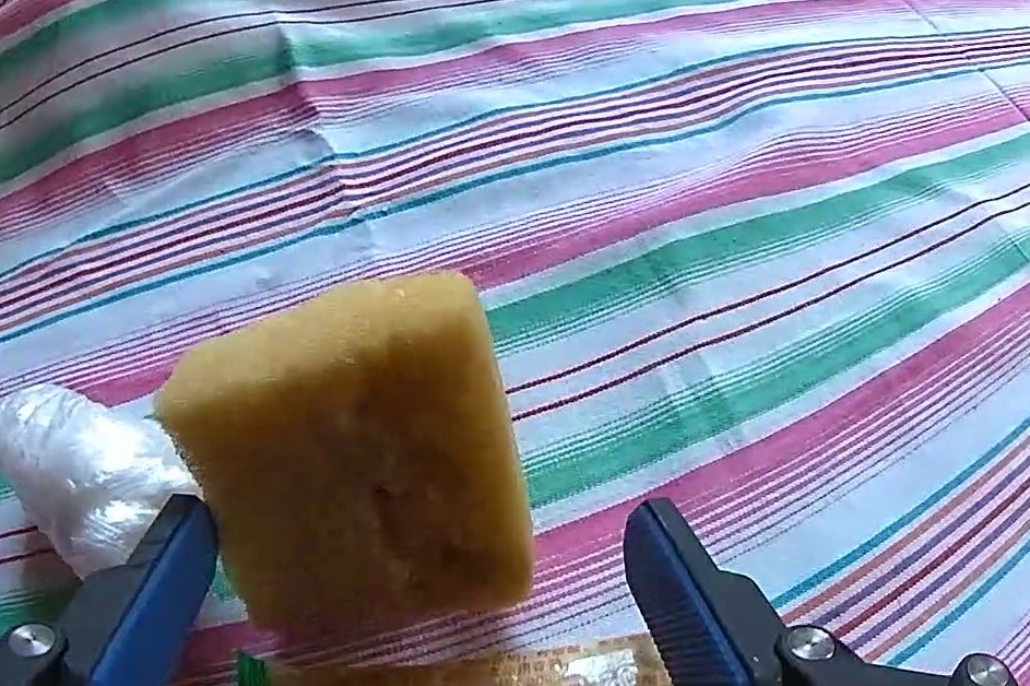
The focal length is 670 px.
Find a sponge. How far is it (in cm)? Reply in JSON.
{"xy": [342, 434], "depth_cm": 10.9}
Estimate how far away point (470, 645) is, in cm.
13.7
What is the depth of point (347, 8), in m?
0.254
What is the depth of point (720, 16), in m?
0.258
